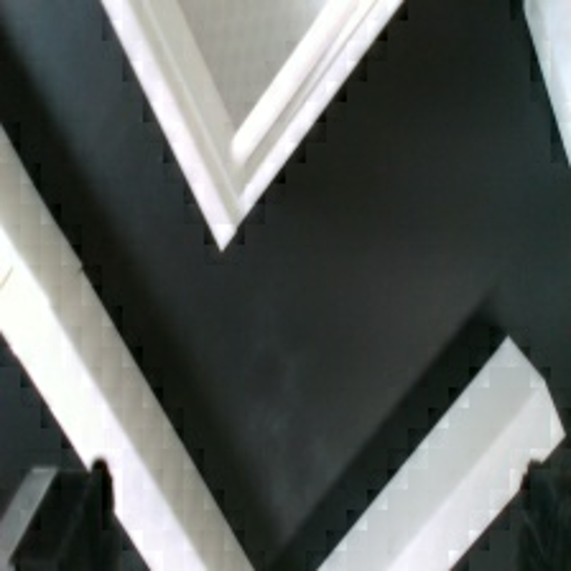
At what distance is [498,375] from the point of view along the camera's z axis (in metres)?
0.198

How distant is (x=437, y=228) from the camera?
19.6cm

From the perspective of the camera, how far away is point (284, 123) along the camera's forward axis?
13.2cm

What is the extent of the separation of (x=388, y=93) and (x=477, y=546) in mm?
151

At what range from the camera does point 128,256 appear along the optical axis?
0.192m

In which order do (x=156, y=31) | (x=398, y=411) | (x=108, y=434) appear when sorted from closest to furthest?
1. (x=156, y=31)
2. (x=108, y=434)
3. (x=398, y=411)

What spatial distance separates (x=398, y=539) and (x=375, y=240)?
0.082 meters

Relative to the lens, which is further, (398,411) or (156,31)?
(398,411)

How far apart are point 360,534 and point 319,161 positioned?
4.45 inches

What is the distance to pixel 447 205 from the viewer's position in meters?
0.194

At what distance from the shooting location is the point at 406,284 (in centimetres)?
19.9

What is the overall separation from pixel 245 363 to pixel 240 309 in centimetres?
1.6

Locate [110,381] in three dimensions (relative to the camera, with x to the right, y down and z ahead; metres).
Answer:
(-0.080, 0.025, 0.180)

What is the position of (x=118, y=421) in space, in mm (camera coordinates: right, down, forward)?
(-75, 35, 177)

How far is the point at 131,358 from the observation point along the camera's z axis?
0.196 metres

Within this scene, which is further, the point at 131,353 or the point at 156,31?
the point at 131,353

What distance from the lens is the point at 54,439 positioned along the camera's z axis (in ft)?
0.678

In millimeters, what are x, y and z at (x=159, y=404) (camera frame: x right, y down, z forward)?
(-66, 35, 203)

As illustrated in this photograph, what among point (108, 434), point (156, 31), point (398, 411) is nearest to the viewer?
point (156, 31)

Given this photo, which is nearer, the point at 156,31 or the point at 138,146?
the point at 156,31

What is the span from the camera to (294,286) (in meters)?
0.197

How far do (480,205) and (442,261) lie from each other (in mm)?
23

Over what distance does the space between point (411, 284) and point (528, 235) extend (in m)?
0.058
